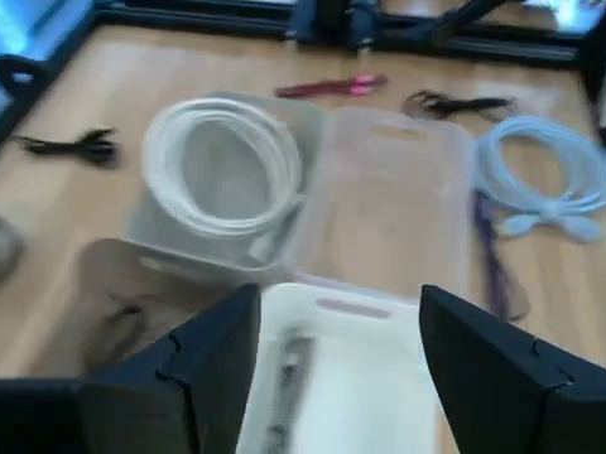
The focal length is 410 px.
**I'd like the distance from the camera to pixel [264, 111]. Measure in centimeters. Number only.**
43.3

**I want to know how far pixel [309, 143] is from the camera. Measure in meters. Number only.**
0.429

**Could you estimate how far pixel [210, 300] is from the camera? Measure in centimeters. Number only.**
37.3

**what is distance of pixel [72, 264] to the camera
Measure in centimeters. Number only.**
40.5

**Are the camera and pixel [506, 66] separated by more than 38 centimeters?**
Yep.

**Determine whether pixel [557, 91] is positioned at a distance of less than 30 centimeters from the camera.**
Nope.

